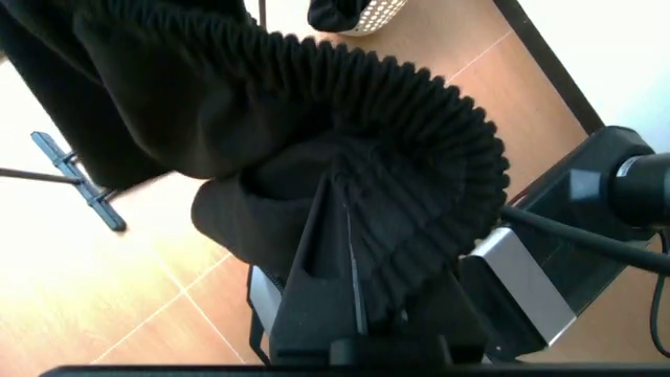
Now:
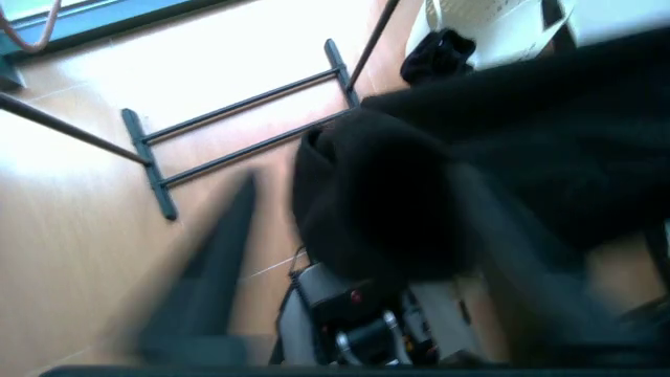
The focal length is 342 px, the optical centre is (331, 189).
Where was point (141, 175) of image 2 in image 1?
[76, 194]
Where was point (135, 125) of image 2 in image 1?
[50, 146]
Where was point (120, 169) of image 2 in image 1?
[50, 194]
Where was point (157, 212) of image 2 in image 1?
[105, 226]
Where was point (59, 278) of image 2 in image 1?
[21, 320]
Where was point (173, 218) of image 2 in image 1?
[122, 228]
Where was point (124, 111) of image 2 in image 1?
[33, 135]
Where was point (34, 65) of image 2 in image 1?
out of view
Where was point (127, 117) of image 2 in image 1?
[39, 140]
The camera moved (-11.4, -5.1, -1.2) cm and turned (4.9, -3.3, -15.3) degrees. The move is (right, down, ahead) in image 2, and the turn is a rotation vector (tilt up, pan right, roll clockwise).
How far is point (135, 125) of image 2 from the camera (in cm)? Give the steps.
In image 1: (50, 146)
Lens distortion: small
Corrected for the turn = (50, 146) rotated by (-4.9, 3.3, 15.3) degrees = (101, 111)
Shift in x = 101 - 135 = -34 px
Pixels from centre = 101 - 331 = -230 px
Depth = (focal length * move right - pixels from centre * move ahead) / shift = (342 * (-11.4) - (-230) * (-1.2)) / (-34) = (-3898.8 - 276) / (-34) = -4174.8 / (-34) = 122.8 cm
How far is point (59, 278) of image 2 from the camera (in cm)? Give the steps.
In image 1: (21, 320)
Lens distortion: small
Corrected for the turn = (21, 320) rotated by (-4.9, 3.3, 15.3) degrees = (22, 263)
Shift in x = 22 - 59 = -37 px
Pixels from centre = 22 - 331 = -309 px
Depth = (focal length * move right - pixels from centre * move ahead) / shift = (342 * (-11.4) - (-309) * (-1.2)) / (-37) = (-3898.8 - 370.8) / (-37) = -4269.6 / (-37) = 115.4 cm
